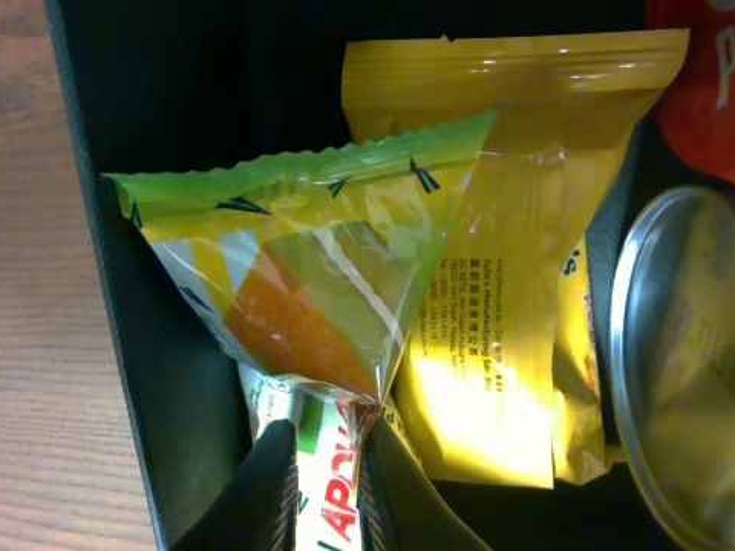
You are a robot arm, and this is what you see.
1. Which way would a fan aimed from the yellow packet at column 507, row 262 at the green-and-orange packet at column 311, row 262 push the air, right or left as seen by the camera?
Left
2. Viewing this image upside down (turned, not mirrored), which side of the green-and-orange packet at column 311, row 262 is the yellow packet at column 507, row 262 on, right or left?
Left
